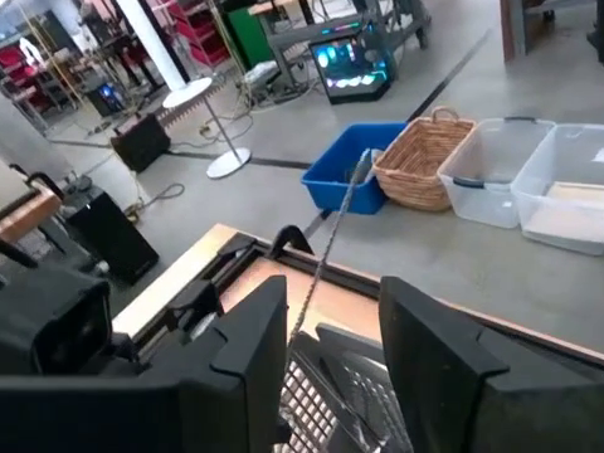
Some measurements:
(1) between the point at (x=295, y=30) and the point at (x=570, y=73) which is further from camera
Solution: Of the two, the point at (x=295, y=30) and the point at (x=570, y=73), the farther is the point at (x=295, y=30).
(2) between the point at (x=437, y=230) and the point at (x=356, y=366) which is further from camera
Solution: Of the two, the point at (x=437, y=230) and the point at (x=356, y=366), the farther is the point at (x=437, y=230).
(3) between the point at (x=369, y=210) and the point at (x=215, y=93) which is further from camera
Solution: Of the two, the point at (x=369, y=210) and the point at (x=215, y=93), the farther is the point at (x=215, y=93).
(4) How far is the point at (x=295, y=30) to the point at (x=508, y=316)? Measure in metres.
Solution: Taking depth into account, the point at (x=295, y=30) and the point at (x=508, y=316) are 2.97 metres apart.
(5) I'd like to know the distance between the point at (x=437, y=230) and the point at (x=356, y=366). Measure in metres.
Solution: The direct distance between the point at (x=437, y=230) and the point at (x=356, y=366) works out to 1.65 metres.
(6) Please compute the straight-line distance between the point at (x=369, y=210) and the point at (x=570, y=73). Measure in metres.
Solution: Measured point to point, the point at (x=369, y=210) and the point at (x=570, y=73) are 1.52 metres apart.
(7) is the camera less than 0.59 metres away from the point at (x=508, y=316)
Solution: No.
